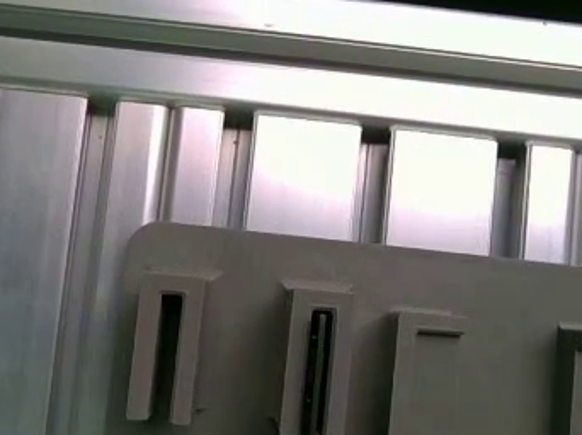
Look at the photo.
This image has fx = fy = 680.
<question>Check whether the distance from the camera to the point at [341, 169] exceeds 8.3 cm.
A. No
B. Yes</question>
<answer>B.</answer>
